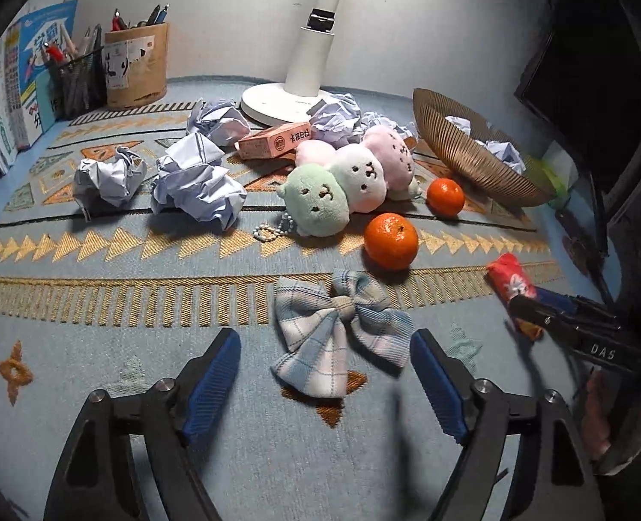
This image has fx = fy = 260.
(1) distance from camera to the point at (497, 313) (centimetres)?
Solution: 18.6
(2) distance from camera to the point at (328, 343) (centimetres)?
Solution: 12.4
(3) distance from camera to the point at (324, 48) (centimetres)?
Solution: 25.9
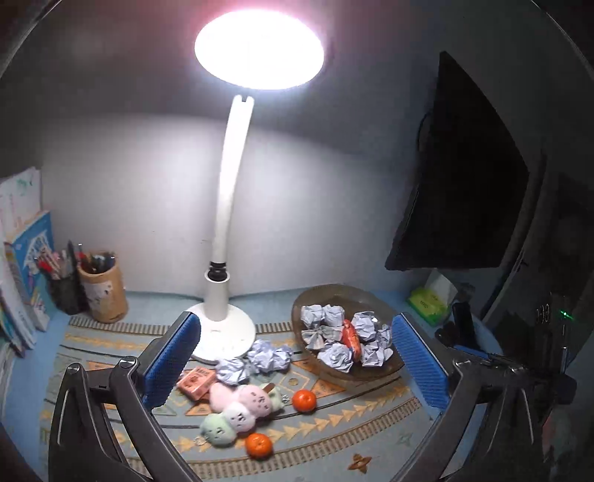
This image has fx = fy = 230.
(4) distance from camera to the point at (309, 115) (centimetres)?
Solution: 38.1
(5) distance from camera to the point at (247, 439) (centimetres)?
Solution: 22.4
(6) distance from camera to the point at (470, 339) (centimetres)?
Solution: 39.2
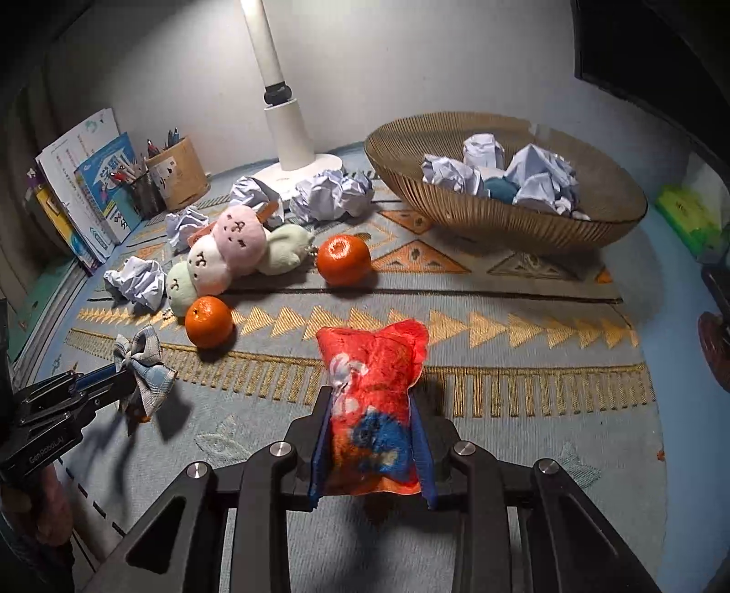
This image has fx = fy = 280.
(7) distance from camera to the point at (371, 461) (centimetres)?
Solution: 9.1
(8) distance from camera to the point at (279, 299) (centimetres)?
Solution: 21.2
(9) distance from camera to the point at (240, 372) (centimetres)?
Solution: 17.6
